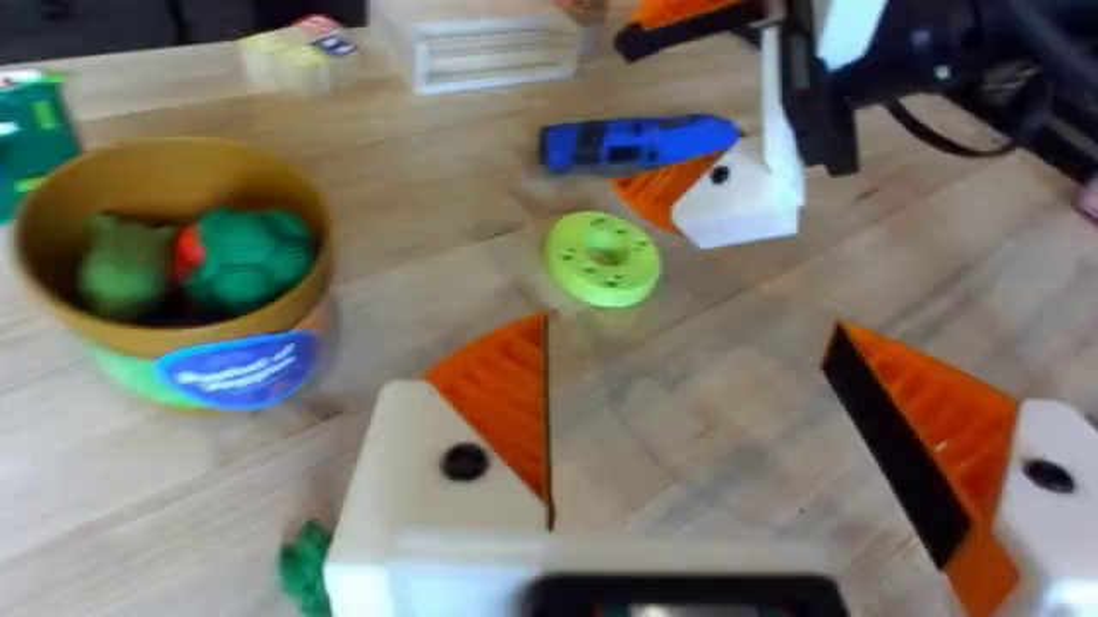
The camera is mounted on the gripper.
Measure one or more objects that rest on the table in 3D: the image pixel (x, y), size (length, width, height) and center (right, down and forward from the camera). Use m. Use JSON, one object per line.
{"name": "lime green ring", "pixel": [599, 259], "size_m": [0.086, 0.081, 0.022], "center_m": [0.039, -0.034, 0.480]}

